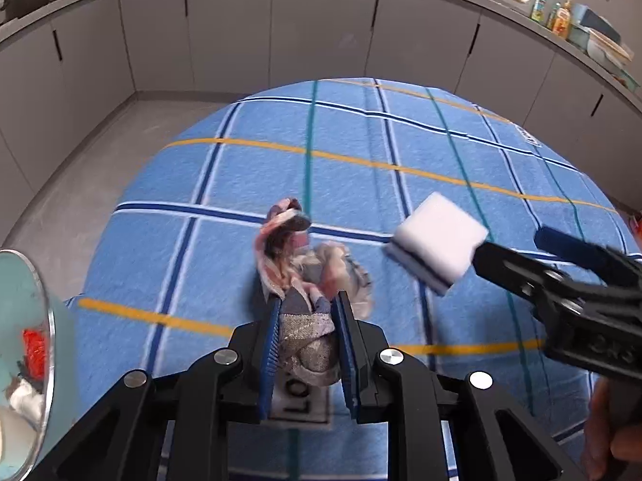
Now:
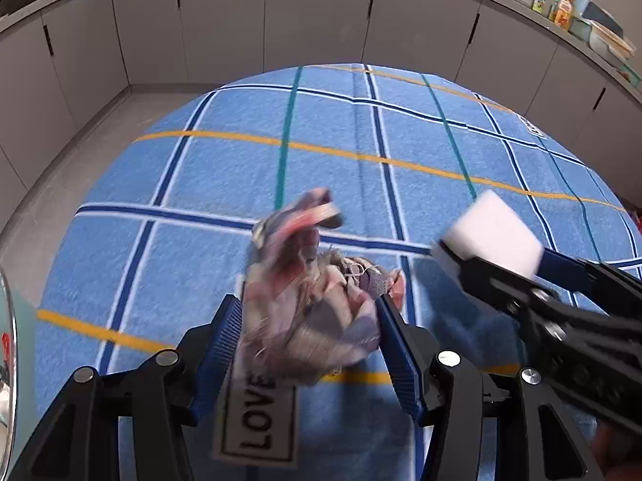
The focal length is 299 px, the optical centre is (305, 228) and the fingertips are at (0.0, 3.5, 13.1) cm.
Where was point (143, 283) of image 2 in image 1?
[189, 273]
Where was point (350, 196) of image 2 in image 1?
[368, 198]
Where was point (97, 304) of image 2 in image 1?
[144, 292]
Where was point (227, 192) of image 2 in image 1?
[261, 194]
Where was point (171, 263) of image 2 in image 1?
[214, 255]
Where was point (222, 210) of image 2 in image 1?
[257, 209]
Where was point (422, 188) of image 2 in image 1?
[429, 192]
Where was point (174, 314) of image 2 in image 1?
[220, 298]
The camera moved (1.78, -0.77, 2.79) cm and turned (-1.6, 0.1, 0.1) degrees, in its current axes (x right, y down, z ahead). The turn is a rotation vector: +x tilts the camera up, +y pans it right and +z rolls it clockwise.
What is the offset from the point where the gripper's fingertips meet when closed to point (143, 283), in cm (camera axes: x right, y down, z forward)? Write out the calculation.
Match in image 1: (189, 273)
Lens distortion: too large to triangulate
Depth ≈ 14.3 cm
Right of the camera ≈ -8.8 cm
Down from the camera ≈ 3.0 cm
Offset = (right, down, depth) - fingertips = (-8.8, 3.0, 14.3) - (0.0, 3.5, 13.1) = (-8.8, -0.5, 1.2) cm
Would closing now pinch that exact spot? no
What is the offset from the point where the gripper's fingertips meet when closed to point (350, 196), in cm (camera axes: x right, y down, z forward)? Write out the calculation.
Match in image 1: (368, 198)
Lens distortion: small
Corrected for the turn = (368, 198) rotated by (1.6, -0.1, -0.1) degrees = (368, 189)
Parallax in x = 368 - 350 = 18 px
Pixels from centre = 368 - 305 = 63 px
Depth = (focal length · move right - pixels from centre · move ahead) / parallax = (299 · 1.78 - 63 · 2.79) / 18 = (532.22 - 175.77) / 18 = 356.45 / 18 = 19.8 cm
Right of the camera = (x - centre x) · depth / focal length = (350 - 305) · 19.8 / 299 = 3.0 cm
Down from the camera = (y - centre y) · depth / focal length = (196 - 228) · 19.8 / 299 = -2.1 cm
Offset = (right, down, depth) - fingertips = (3.0, -2.1, 19.8) - (0.0, 3.5, 13.1) = (3.0, -5.6, 6.7) cm
Would closing now pinch that exact spot? no
